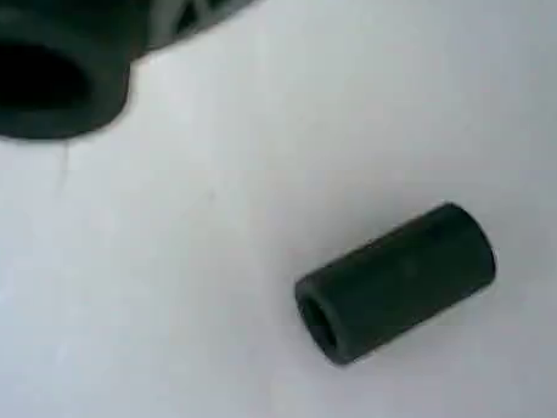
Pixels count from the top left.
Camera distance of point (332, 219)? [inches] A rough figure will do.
About 9 in.

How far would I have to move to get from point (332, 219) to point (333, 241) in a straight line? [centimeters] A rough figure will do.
It comes to 1 cm.

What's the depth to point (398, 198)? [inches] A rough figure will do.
About 9 in.

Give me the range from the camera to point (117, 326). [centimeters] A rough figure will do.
The depth is 25 cm.

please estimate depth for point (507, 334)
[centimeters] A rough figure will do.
The depth is 24 cm.

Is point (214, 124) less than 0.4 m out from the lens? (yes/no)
Yes

